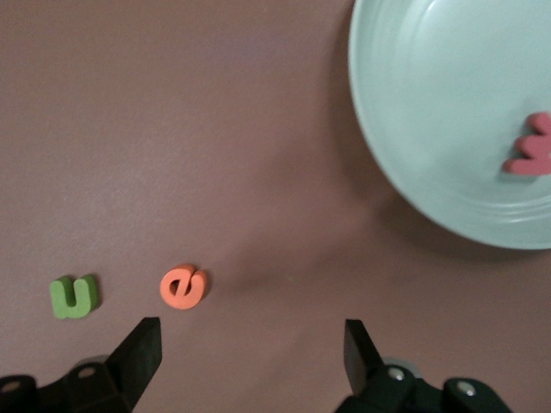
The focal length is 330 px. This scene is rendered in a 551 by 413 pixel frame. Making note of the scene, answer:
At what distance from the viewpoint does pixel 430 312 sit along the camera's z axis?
20.6cm

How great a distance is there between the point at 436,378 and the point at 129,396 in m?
0.186

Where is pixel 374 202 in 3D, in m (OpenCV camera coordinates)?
(0.057, -0.003, 0.197)

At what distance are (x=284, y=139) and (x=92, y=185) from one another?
0.384 ft

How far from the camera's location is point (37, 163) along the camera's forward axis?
196 mm

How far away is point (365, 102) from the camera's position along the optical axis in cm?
16.9

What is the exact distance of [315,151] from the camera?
0.194 metres

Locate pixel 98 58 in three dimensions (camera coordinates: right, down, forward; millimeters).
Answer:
(-102, -85, 188)

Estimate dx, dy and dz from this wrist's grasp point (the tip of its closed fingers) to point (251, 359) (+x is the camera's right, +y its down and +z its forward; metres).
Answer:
(-0.006, 0.036, 0.047)

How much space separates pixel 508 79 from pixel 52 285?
0.943 ft

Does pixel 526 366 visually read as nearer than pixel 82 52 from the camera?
No

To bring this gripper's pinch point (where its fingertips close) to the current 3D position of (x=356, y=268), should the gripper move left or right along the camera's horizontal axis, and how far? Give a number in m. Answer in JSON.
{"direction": "right", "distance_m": 0.059}

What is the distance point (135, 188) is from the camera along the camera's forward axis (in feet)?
0.646

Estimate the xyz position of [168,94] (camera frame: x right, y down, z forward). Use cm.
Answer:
(-6.3, -6.5, 19.0)

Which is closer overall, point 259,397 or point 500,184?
point 500,184

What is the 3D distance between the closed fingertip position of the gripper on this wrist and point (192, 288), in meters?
0.054

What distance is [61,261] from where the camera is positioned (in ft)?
0.666

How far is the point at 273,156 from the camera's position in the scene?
7.65 inches

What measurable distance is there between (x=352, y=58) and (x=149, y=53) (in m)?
0.113

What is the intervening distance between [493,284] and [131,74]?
9.83 inches

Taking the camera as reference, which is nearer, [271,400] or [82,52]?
[82,52]

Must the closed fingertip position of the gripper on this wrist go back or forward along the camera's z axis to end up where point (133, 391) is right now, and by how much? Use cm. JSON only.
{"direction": "back", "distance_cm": 4.2}

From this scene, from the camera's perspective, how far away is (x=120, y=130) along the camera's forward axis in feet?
0.633

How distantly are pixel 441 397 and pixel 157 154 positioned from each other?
0.177 m

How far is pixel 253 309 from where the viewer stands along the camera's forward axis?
206 millimetres
